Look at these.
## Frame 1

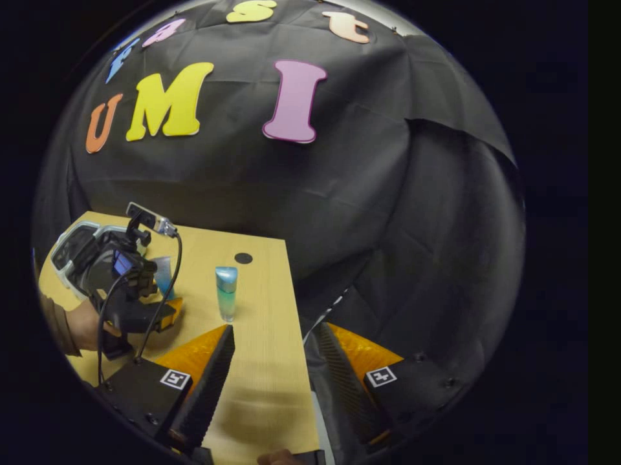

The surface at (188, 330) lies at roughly 0.338 meters from the camera.
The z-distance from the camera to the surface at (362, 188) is 0.763 meters.
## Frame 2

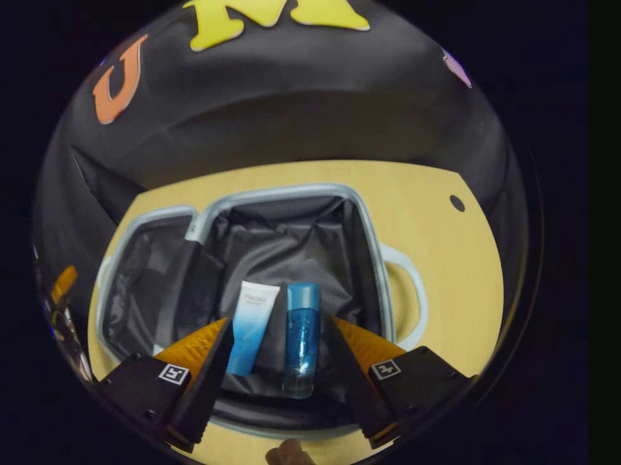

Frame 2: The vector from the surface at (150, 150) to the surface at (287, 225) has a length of 0.455 meters.
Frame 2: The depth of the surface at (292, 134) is 0.487 meters.
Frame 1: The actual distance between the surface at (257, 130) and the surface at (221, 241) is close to 0.441 meters.
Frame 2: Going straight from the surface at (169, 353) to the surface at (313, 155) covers 0.564 meters.
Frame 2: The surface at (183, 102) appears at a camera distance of 0.354 meters.
